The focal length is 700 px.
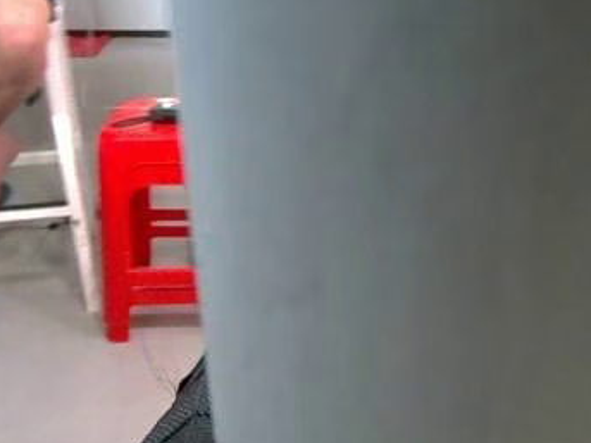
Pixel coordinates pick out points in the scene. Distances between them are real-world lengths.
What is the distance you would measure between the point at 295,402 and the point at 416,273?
1.5cm

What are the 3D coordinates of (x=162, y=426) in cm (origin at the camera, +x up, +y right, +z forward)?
(-2.1, -1.3, 7.1)

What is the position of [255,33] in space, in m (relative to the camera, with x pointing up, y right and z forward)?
(0.012, -0.002, 0.044)

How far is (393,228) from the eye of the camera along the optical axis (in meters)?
0.04

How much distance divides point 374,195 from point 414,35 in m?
0.01

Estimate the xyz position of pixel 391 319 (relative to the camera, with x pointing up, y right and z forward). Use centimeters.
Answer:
(-0.7, 0.6, 4.6)

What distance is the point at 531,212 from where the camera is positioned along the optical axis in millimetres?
41

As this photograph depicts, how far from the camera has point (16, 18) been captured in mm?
1112

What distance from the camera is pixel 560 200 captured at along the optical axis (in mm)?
40

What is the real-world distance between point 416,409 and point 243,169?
0.068ft

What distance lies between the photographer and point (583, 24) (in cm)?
3.7

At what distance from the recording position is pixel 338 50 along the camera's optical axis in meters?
0.04

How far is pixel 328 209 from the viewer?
0.04 m

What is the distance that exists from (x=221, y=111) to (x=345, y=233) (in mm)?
12

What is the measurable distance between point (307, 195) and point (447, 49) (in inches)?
0.51

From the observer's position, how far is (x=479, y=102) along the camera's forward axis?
0.04 m

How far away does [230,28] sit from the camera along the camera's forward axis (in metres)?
0.04
